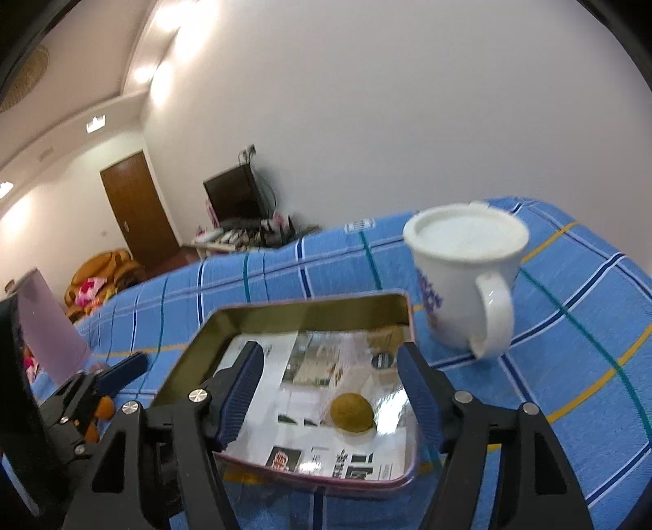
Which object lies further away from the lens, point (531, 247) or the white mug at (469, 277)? Point (531, 247).
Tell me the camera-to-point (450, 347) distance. 192mm.
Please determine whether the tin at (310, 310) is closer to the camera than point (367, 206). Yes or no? Yes.
